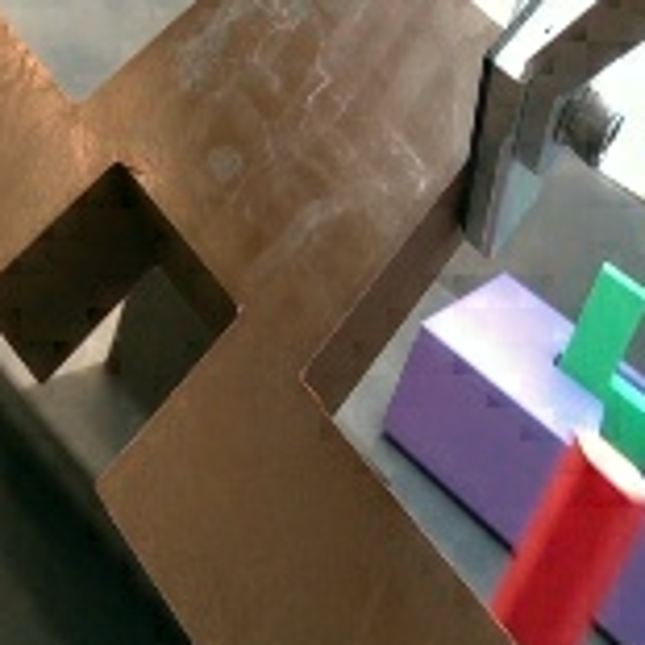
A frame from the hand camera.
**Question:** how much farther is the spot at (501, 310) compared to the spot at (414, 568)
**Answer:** The spot at (501, 310) is farther by 35.1 centimeters.

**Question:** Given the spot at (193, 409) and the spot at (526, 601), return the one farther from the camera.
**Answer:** Probably the spot at (526, 601).

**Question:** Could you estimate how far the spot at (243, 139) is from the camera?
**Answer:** Roughly 11.7 centimeters from the viewpoint.

